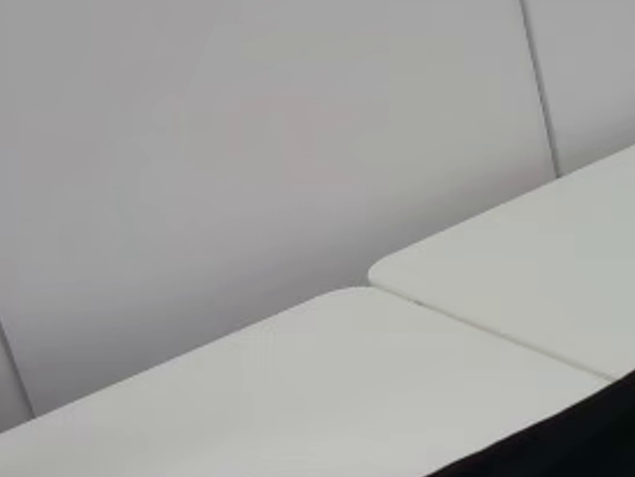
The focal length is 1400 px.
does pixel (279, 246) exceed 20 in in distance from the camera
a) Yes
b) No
a
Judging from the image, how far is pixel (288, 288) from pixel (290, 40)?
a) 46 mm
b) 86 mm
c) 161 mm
c
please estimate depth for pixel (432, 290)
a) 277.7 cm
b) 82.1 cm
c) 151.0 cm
b
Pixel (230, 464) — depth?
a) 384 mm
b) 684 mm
b
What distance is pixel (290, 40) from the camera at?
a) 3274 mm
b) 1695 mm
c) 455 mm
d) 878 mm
d
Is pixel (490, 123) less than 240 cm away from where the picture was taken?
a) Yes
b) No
a
